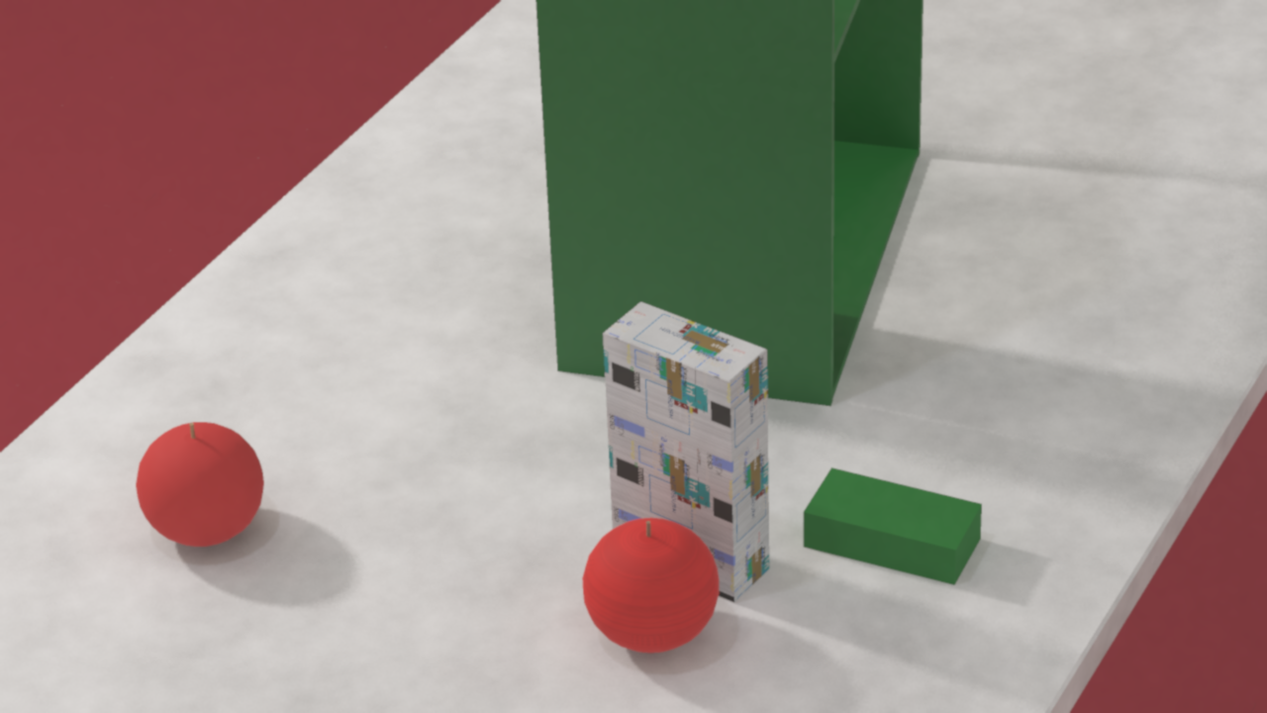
The distance between the camera and the box near <691, 436> comes out to 1.8 m.
Relative to the camera, the point at <36, 560> sits at a depth of 1.9 m.
The distance between the lens and the block near <892, 526> is 1.9 m.
Measured point to point, the box near <691, 436> and the point at <531, 150> are 0.5 m apart.
The camera is separated from the point at <204, 115> by 3.7 m.
A string stretched from the point at <36, 560> to the block near <892, 526> would measure 0.5 m.
Of the point at <667, 82> and the point at <531, 150>, the shallower in depth is the point at <667, 82>.
